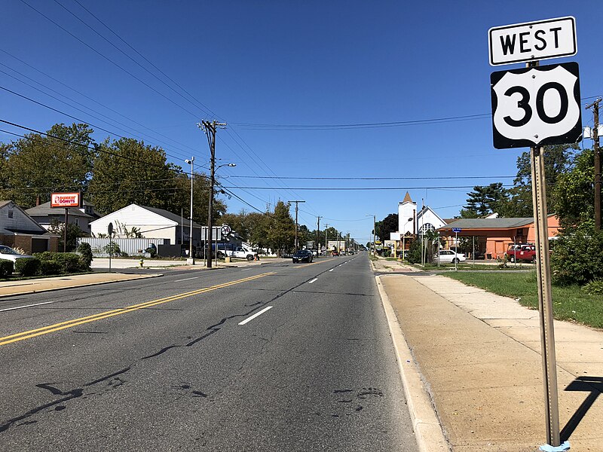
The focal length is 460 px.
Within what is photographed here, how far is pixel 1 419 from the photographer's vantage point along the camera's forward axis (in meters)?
4.43

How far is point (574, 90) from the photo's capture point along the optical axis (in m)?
3.58

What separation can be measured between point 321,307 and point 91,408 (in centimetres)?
850

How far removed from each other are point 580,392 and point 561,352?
1958mm

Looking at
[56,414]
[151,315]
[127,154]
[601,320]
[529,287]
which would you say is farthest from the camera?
[127,154]

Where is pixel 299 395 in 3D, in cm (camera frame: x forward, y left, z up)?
(535, 2, -196)

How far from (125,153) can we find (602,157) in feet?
223

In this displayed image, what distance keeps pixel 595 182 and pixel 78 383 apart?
2096 cm

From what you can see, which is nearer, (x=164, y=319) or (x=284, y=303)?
(x=164, y=319)

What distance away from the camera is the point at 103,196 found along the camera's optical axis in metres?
76.2

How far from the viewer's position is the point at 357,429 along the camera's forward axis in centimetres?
440

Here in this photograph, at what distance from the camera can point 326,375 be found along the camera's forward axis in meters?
6.19

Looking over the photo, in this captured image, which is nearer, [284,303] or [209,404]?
[209,404]

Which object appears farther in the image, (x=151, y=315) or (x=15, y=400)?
(x=151, y=315)

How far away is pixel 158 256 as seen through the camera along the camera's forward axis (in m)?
55.7

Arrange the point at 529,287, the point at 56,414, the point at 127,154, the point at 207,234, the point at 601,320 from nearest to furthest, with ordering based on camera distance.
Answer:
the point at 56,414, the point at 601,320, the point at 529,287, the point at 207,234, the point at 127,154

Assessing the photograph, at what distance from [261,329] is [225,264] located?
3682 centimetres

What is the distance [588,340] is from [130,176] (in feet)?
250

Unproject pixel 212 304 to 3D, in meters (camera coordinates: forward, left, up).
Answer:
(12.69, 2.46, -2.17)

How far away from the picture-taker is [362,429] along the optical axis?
4406 millimetres

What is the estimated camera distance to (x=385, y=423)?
4.58 meters

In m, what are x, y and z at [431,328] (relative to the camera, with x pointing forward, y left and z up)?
(9.16, -2.58, -2.04)

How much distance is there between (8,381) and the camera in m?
5.61
